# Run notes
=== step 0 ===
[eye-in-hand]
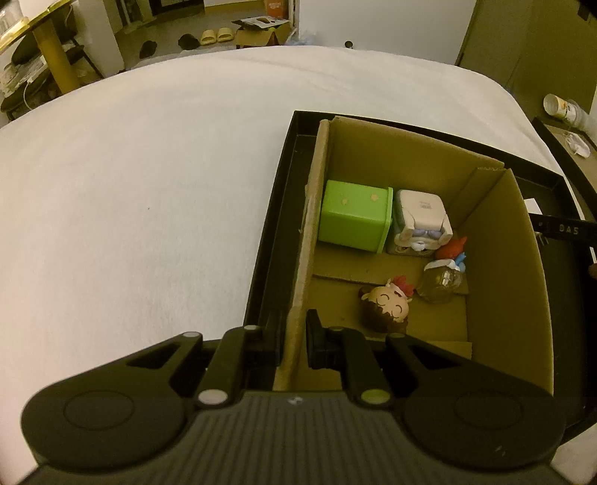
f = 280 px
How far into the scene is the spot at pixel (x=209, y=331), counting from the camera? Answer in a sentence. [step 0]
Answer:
The distance from the camera to the spot at pixel (x=209, y=331) is 0.208 m.
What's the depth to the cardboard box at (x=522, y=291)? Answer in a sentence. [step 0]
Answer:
Relative to the camera, the cardboard box at (x=522, y=291) sits at a depth of 0.137 m.
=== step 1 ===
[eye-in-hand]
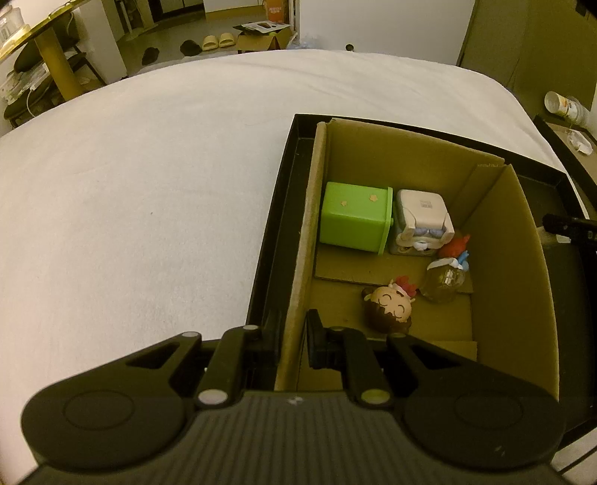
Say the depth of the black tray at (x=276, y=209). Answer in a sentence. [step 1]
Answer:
The camera sees the black tray at (x=276, y=209) at a depth of 0.251 m.
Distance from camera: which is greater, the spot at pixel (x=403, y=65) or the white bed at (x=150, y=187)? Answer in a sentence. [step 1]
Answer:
Comparing the spot at pixel (x=403, y=65) with the white bed at (x=150, y=187), the object at greater depth is the spot at pixel (x=403, y=65).
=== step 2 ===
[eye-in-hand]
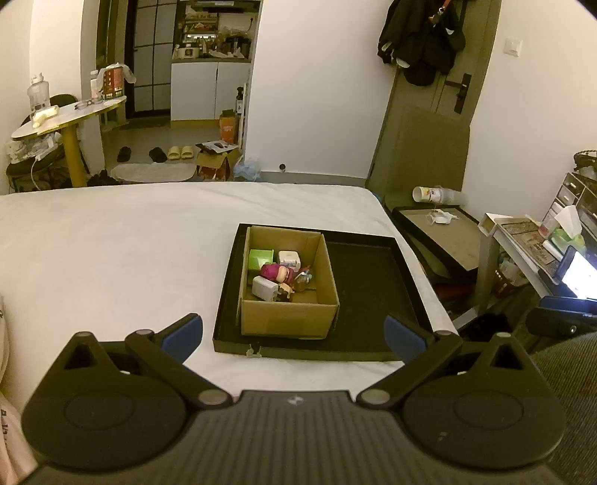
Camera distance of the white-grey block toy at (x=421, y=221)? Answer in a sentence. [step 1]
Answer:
The z-distance from the camera to the white-grey block toy at (x=421, y=221) is 0.189 m.
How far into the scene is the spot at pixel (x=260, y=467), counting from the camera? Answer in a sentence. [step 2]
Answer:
The distance between the lens and the spot at pixel (x=260, y=467) is 0.038 m.
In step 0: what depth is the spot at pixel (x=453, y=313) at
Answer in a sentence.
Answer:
Along the camera's viewing axis, the spot at pixel (x=453, y=313) is 0.199 m out.
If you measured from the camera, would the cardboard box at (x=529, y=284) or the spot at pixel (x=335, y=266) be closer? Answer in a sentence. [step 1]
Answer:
For the cardboard box at (x=529, y=284) versus the spot at pixel (x=335, y=266), closer to the camera is the cardboard box at (x=529, y=284).
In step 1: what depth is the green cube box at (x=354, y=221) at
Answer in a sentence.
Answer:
The image puts the green cube box at (x=354, y=221) at a depth of 0.184 m.
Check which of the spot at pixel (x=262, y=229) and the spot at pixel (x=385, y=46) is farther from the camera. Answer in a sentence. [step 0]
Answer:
Of the spot at pixel (x=262, y=229) and the spot at pixel (x=385, y=46), the one farther from the camera is the spot at pixel (x=385, y=46).
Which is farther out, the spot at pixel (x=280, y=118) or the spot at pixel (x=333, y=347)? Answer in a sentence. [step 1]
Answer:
Of the pair the spot at pixel (x=280, y=118) and the spot at pixel (x=333, y=347), the one farther out is the spot at pixel (x=280, y=118).
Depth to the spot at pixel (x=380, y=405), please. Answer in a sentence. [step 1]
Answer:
The camera sees the spot at pixel (x=380, y=405) at a depth of 0.054 m.
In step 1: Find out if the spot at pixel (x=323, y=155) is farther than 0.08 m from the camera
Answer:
Yep
